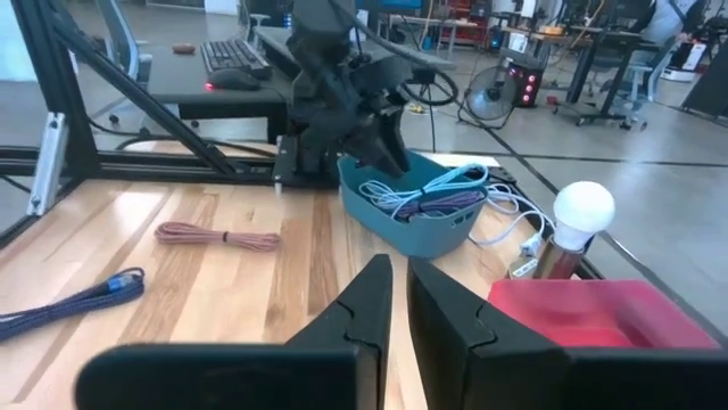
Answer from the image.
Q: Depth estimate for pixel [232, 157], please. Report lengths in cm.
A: 66.8
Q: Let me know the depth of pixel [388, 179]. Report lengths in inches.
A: 24.8
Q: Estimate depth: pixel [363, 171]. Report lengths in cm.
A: 60.3
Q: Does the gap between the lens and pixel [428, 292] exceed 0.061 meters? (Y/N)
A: Y
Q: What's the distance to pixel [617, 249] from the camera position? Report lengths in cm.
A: 223.7
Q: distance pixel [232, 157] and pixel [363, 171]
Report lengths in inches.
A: 9.7
